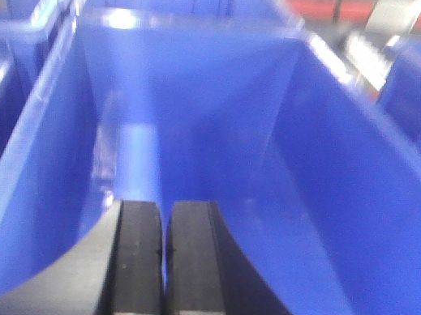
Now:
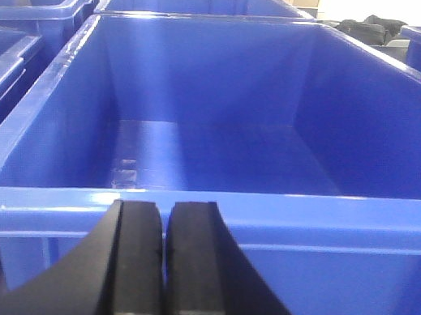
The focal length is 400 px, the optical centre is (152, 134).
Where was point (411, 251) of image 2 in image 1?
out of view
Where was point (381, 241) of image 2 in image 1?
out of view
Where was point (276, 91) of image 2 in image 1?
[257, 100]
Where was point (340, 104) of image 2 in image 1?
[317, 132]
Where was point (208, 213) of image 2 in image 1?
on the gripper
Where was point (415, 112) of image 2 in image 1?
[387, 172]
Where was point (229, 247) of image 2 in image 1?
on the gripper
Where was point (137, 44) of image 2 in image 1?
[116, 52]
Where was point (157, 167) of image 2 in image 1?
[134, 187]
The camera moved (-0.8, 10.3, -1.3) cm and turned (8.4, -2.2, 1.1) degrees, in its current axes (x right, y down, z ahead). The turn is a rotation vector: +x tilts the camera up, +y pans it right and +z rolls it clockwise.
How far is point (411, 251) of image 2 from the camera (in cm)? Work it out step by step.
Same point in image 1: out of view, so can't triangulate
Estimated depth ≈ 18.2 cm
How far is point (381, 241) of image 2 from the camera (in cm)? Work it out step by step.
Same point in image 1: out of view, so can't triangulate
Estimated depth ≈ 17.9 cm
